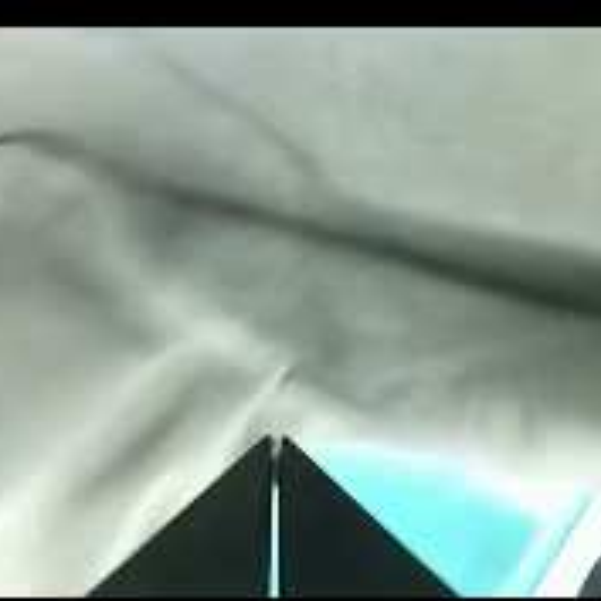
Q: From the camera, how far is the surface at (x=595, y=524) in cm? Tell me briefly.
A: Seen from the camera, the surface at (x=595, y=524) lies at a depth of 56.2 cm.
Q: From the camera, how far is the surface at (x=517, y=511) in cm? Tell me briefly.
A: Seen from the camera, the surface at (x=517, y=511) lies at a depth of 48.9 cm.
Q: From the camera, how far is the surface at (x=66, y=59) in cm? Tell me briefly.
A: Seen from the camera, the surface at (x=66, y=59) lies at a depth of 22.7 cm.
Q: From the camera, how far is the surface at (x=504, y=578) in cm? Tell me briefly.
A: Seen from the camera, the surface at (x=504, y=578) lies at a depth of 49.1 cm.
